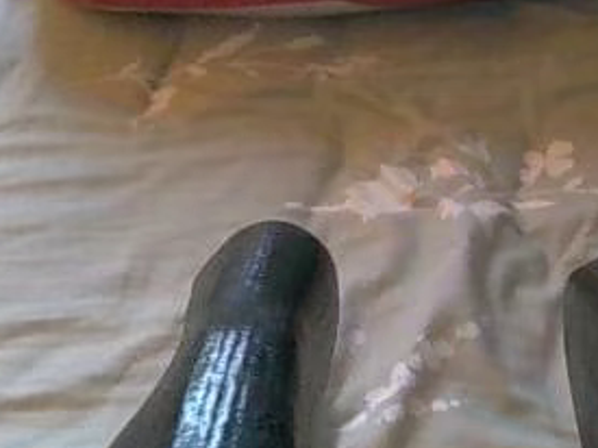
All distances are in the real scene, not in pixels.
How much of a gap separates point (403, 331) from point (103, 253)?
21.6 centimetres

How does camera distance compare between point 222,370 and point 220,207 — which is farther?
point 220,207

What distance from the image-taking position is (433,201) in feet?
1.91

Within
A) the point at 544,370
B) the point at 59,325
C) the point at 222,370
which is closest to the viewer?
the point at 222,370

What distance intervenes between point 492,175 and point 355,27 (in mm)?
197

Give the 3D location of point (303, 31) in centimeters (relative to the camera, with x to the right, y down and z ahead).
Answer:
(0.4, -15.8, 72.2)

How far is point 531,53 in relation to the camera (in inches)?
25.75

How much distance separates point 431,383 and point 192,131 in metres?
0.29

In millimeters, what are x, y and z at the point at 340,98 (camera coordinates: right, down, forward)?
(32, -95, 668)

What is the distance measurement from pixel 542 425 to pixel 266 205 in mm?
245

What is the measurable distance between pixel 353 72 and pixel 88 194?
219 mm

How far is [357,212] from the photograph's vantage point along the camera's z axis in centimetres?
58.7

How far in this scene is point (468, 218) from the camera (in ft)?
1.85

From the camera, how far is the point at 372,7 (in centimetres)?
68.6

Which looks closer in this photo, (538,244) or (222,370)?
(222,370)

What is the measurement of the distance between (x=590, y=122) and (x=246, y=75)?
0.887ft

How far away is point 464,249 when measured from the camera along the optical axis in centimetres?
54.5

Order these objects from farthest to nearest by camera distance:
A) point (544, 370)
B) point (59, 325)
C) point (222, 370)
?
point (59, 325) > point (544, 370) > point (222, 370)

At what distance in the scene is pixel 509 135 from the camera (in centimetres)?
61.1

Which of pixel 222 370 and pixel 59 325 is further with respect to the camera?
pixel 59 325

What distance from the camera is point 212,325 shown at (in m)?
0.08

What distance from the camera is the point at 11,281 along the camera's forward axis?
59.3 centimetres

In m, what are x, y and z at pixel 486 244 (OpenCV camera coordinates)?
(0.118, 0.013, 0.545)
